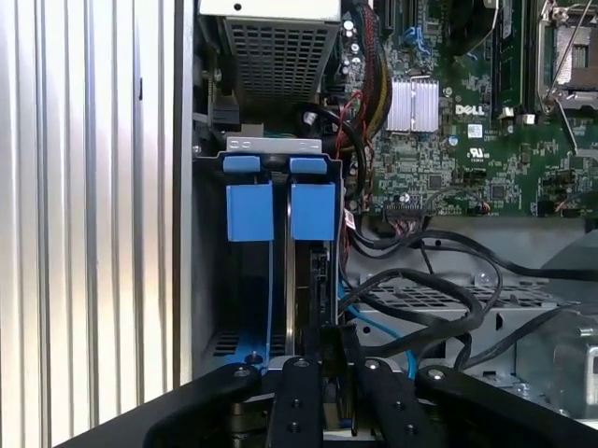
What is the depth separation between the disk at pixel (x=312, y=281) and the spot at (x=508, y=214), the farther of the two, in centimetres? Answer in a sentence. -> The spot at (x=508, y=214) is 14.7cm farther back.
From the disk at pixel (x=312, y=281), how far is the spot at (x=508, y=214), in centimetres? Tell me briefly. -> Straight line: 23.5cm.
How far is the spot at (x=177, y=217) from where the picture was taken, in centimetres? Answer in a sentence. -> That's 15.7cm.
How far away does the spot at (x=159, y=76) sit from the point where this was shot, in centimetres? Tell me briefly. -> Approximately 32.2cm.
Along the viewing direction, how far away is the spot at (x=180, y=416), in centimetres? Tell me briefly. -> About 8.3cm from the camera.
How far off is the spot at (x=180, y=416) from the spot at (x=509, y=40), in centimetres? Answer in a sentence. -> I'd say 35.6cm.
